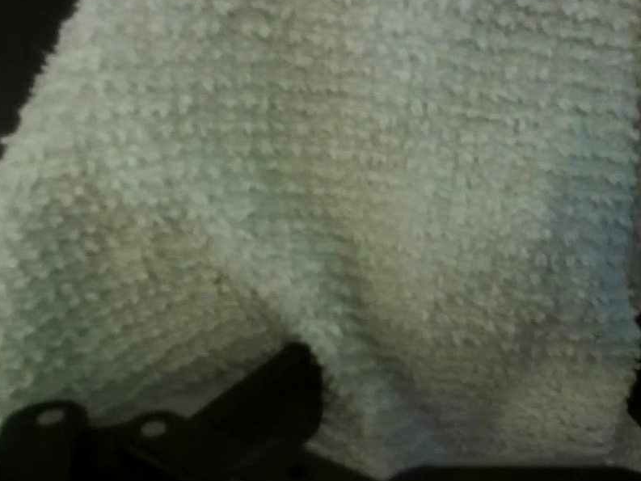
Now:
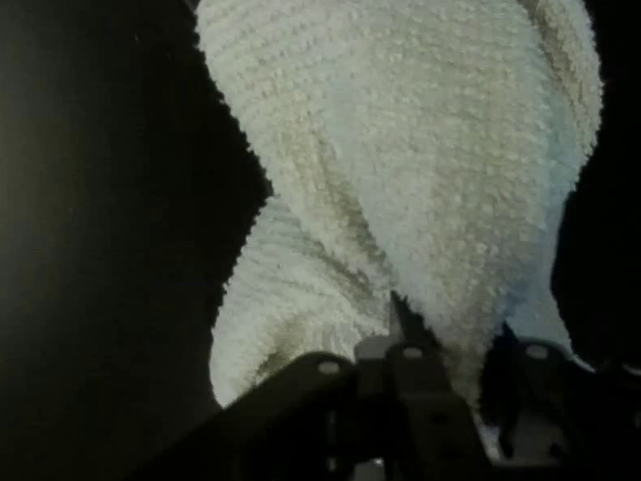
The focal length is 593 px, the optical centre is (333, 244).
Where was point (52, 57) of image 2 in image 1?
out of view
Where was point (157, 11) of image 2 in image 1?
out of view
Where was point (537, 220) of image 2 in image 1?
moved
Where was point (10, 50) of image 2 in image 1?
out of view
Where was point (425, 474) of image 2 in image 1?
on the gripper
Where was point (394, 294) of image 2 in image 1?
moved
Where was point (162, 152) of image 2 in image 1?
out of view
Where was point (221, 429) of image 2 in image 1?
on the gripper
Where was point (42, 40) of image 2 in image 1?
out of view
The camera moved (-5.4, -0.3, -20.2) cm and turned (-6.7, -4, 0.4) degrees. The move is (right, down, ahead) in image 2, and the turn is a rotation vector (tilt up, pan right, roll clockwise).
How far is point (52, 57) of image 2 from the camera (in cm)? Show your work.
Same point in image 1: out of view, so can't triangulate
Depth: about 28.0 cm
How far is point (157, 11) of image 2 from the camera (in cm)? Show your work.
Same point in image 1: out of view, so can't triangulate
Depth: about 27.9 cm
